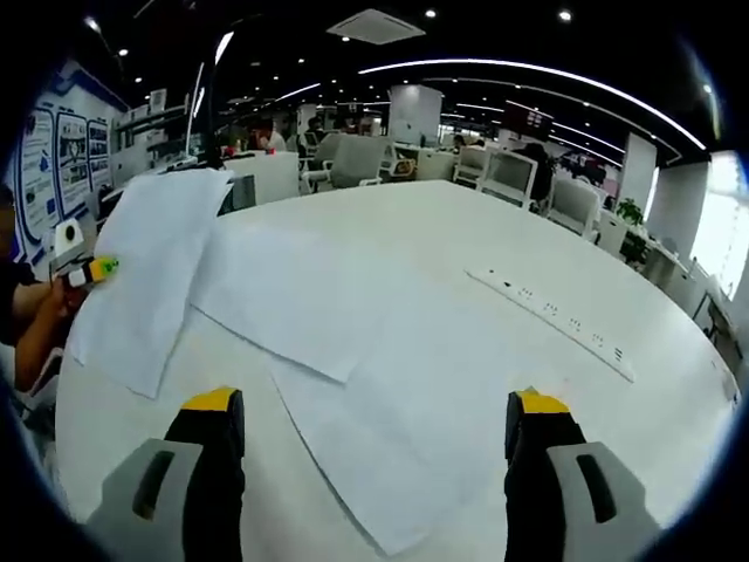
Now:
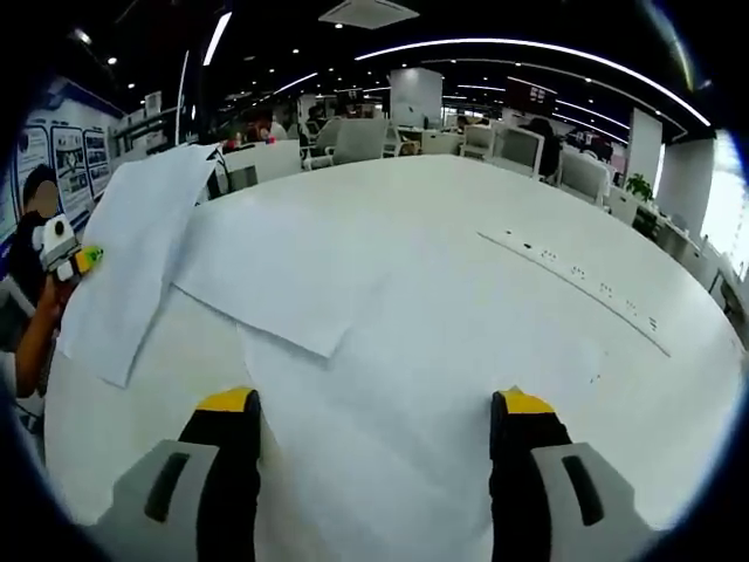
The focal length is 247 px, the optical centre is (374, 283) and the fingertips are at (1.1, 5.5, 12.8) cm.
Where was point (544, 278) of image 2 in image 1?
[520, 315]
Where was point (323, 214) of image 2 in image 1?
[329, 245]
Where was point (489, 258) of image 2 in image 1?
[473, 296]
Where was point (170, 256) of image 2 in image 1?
[190, 278]
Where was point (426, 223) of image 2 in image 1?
[421, 259]
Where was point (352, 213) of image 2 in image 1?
[355, 246]
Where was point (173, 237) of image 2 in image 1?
[193, 259]
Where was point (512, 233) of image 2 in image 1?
[494, 272]
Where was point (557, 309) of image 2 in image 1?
[527, 343]
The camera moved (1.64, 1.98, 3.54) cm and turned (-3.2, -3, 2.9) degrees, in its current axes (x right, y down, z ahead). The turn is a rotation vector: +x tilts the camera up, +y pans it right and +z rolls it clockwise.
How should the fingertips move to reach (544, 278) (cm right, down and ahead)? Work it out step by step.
Same point in image 1: (520, 315)
Lens distortion: too large to triangulate
Estimated depth ≈ 20.0 cm
Right of the camera ≈ 16.6 cm
Down from the camera ≈ -0.6 cm
From the fingertips = (right, down, depth) - fingertips = (16.6, -0.6, 20.0) - (1.1, 5.5, 12.8) = (15.5, -6.1, 7.2) cm
Between the fingers? no
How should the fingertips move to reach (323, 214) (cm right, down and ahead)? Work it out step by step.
Same point in image 1: (329, 245)
Lens distortion: too large to triangulate
Estimated depth ≈ 30.7 cm
Right of the camera ≈ -6.7 cm
Down from the camera ≈ -9.0 cm
From the fingertips = (right, down, depth) - fingertips = (-6.7, -9.0, 30.7) - (1.1, 5.5, 12.8) = (-7.8, -14.5, 17.9) cm
Between the fingers? no
